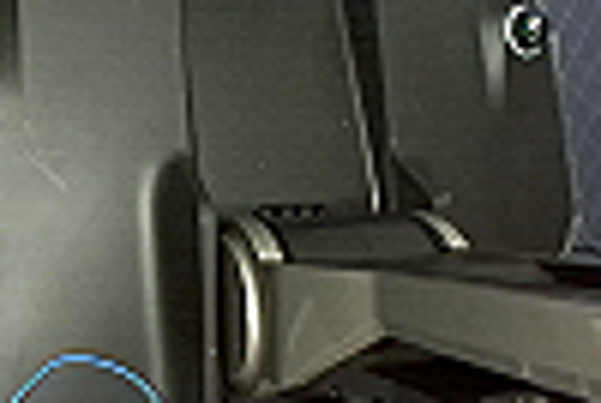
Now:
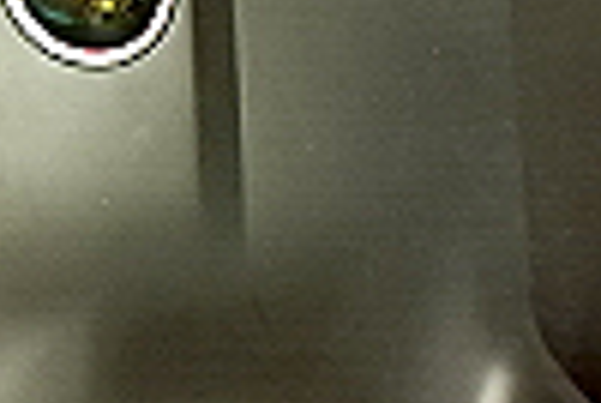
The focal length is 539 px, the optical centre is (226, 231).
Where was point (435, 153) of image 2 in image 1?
[131, 61]
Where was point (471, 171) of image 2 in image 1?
[152, 71]
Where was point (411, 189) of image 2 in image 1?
[116, 77]
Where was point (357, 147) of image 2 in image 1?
[86, 55]
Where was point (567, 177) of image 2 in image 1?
[240, 90]
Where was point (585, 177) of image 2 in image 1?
[252, 91]
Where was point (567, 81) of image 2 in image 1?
[245, 40]
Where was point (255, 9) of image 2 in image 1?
out of view
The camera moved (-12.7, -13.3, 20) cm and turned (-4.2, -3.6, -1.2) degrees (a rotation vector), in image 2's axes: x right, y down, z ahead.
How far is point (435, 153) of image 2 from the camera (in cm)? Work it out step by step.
Match in image 1: (131, 61)
Lens distortion: small
Corrected for the turn = (131, 61) rotated by (4.2, 3.6, 1.2) degrees = (168, 17)
Parallax in x = 168 − 435 = -267 px
Pixels from centre = 168 − 226 = -58 px
Depth = (focal length × move right − pixels from centre × move ahead) ÷ parallax = (539 × (-12.7) − (-58) × 20) ÷ (-267) = (-6845.3 − (-1160)) ÷ (-267) = -5685.3 ÷ (-267) = 21.3 cm
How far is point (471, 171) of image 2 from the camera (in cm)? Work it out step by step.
Match in image 1: (152, 71)
Lens distortion: small
Corrected for the turn = (152, 71) rotated by (4.2, 3.6, 1.2) degrees = (189, 27)
Parallax in x = 189 − 471 = -282 px
Pixels from centre = 189 − 226 = -37 px
Depth = (focal length × move right − pixels from centre × move ahead) ÷ parallax = (539 × (-12.7) − (-37) × 20) ÷ (-282) = (-6845.3 − (-740)) ÷ (-282) = -6105.3 ÷ (-282) = 21.7 cm
